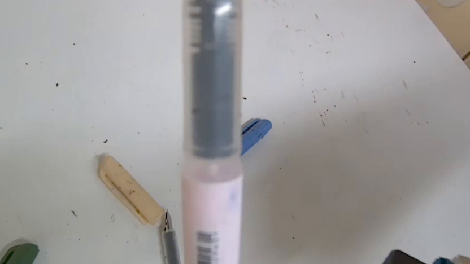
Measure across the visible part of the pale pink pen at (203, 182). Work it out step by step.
Physical span ≈ 1.1 cm
Endpoints: (182, 182), (242, 182)
Span in pixels = 242 − 182 = 60 px
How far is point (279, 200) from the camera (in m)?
0.334
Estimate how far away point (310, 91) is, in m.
0.414
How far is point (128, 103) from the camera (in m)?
0.319
